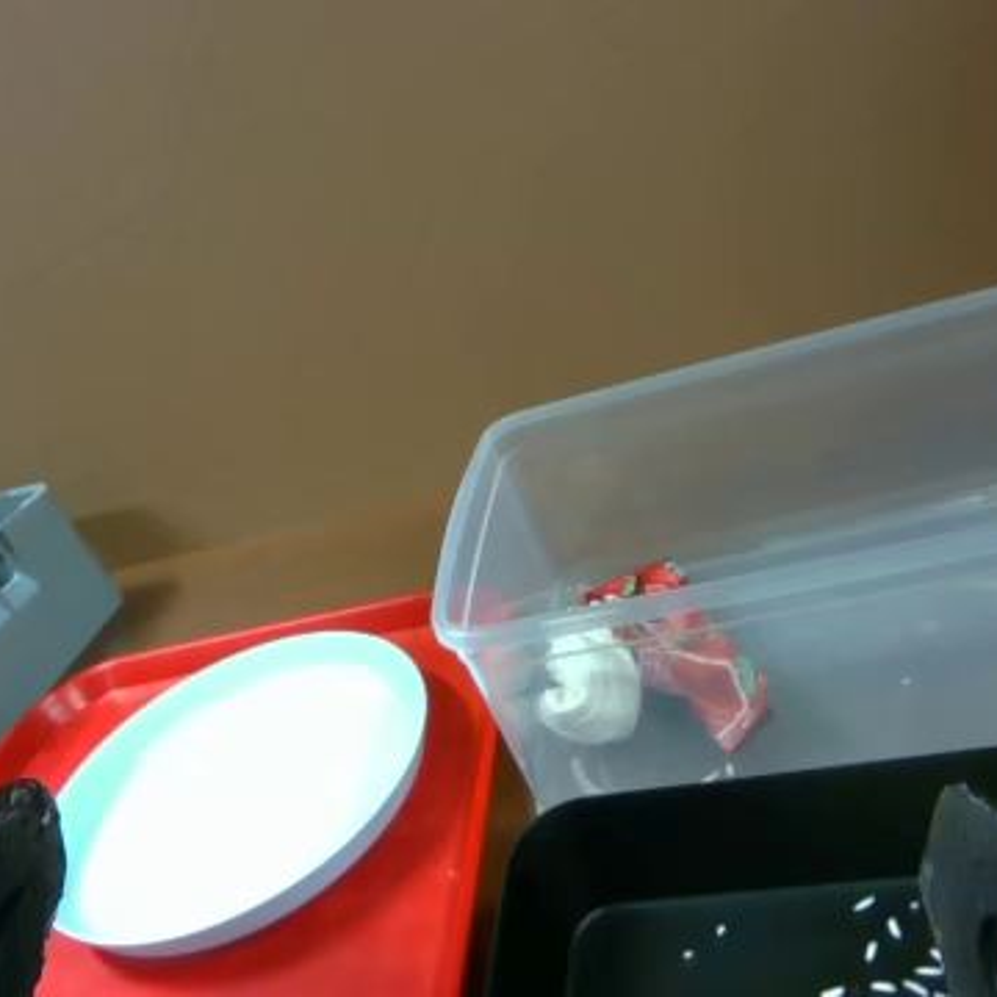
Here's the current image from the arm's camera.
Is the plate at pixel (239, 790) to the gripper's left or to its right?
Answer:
left
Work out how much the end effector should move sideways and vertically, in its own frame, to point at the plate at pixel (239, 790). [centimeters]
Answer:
11.8 cm left and 22.3 cm down
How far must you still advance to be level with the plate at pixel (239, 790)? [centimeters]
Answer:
24.5 cm
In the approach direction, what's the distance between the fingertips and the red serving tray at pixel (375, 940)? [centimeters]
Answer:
14.9 cm
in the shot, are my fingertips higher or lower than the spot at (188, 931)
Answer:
higher
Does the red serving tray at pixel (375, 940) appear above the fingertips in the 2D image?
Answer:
no
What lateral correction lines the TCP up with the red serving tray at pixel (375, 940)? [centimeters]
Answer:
4.2 cm left
